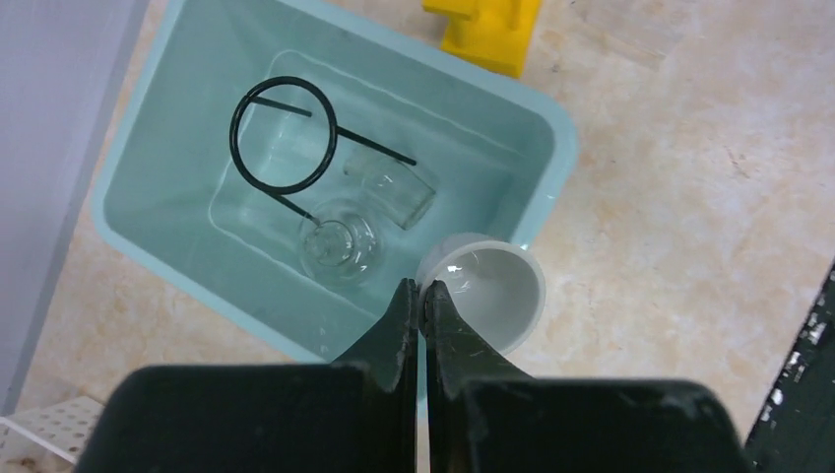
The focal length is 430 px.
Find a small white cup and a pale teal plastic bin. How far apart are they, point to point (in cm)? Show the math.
Small white cup: pixel (488, 270), depth ≈ 16.5 cm
Pale teal plastic bin: pixel (482, 130), depth ≈ 36.2 cm
Gap across the image ≈ 10.6 cm
Depth gap = 36.2 - 16.5 = 19.7 cm
Straight-line distance = √(gap across the image² + depth gap²) = √(10.6² + 19.7²) = 22.4 cm
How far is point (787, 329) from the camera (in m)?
0.345
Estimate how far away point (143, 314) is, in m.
0.467
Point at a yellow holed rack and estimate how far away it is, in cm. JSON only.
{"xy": [491, 24], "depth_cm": 37.6}
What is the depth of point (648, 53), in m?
0.363
